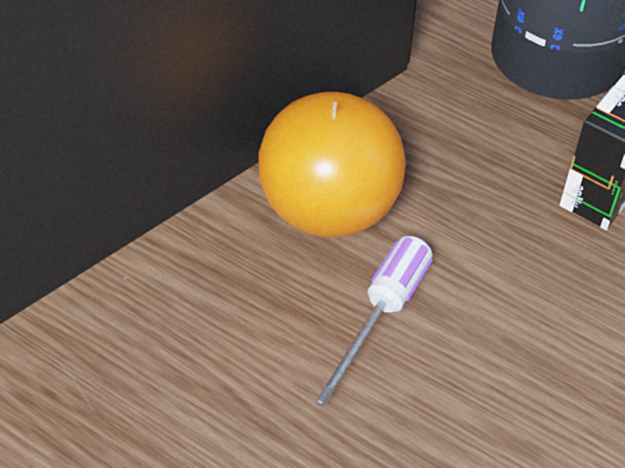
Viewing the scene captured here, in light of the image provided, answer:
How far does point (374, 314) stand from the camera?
62.7 cm

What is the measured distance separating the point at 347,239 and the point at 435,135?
99 mm

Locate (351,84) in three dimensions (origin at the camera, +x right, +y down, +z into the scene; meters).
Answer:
(0.024, -0.092, 0.728)

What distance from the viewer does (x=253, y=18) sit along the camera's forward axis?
2.040ft

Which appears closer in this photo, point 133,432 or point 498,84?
point 133,432

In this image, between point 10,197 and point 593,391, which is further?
point 593,391

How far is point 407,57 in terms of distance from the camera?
755 millimetres

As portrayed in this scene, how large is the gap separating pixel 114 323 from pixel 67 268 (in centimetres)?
4.0

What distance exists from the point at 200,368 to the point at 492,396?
5.97 inches

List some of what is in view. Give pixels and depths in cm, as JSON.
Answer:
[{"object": "screwdriver", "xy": [386, 295], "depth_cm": 62.9}]

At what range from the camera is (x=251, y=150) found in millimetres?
697

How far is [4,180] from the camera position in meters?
0.567

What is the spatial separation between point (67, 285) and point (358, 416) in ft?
0.580

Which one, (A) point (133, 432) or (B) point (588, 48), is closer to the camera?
(A) point (133, 432)

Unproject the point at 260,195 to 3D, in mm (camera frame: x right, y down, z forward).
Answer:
(-30, -23, 695)

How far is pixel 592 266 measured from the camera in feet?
2.188

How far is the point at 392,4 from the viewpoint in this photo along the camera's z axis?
2.312 feet

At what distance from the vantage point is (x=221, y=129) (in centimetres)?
66.3
